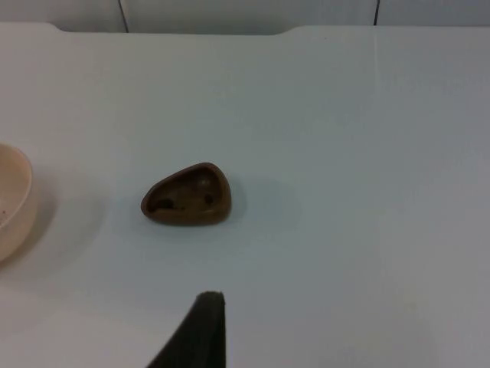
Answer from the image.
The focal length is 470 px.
4.6 centimetres: is the cup wider than that? Answer: yes
Find the depth of the cup. A rough figure will do. Answer: 51 centimetres
